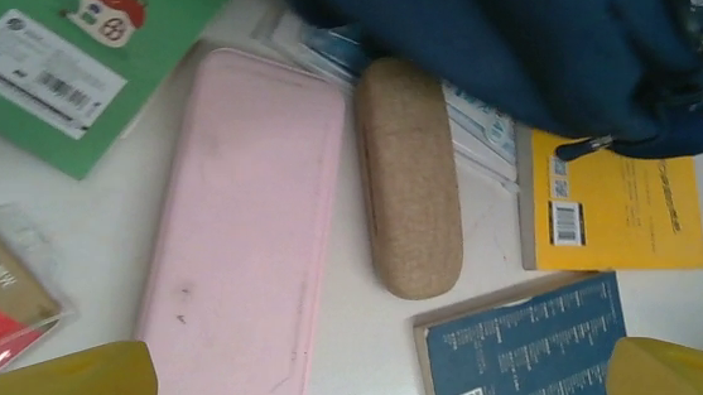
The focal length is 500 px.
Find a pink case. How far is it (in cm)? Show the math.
Pixel: (227, 322)
Edge pixels: (160, 232), (324, 257)
Apparent span = sqrt((324 - 160)^2 + (257 - 232)^2) = 166 px
Real span: about 8.8 cm
Depth = focal length * real span / apparent span = 500 * 8.8 / 166 = 26.5 cm
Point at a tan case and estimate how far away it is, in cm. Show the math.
Pixel: (401, 116)
Edge pixels: (364, 183), (454, 172)
Apparent span = sqrt((454 - 364)^2 + (183 - 172)^2) = 91 px
Real span: about 6.0 cm
Depth = focal length * real span / apparent span = 500 * 6.0 / 91 = 33.0 cm
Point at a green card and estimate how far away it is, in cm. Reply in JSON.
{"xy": [82, 32], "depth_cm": 26.4}
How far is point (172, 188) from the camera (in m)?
0.26
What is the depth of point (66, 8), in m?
0.26
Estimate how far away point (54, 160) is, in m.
0.25
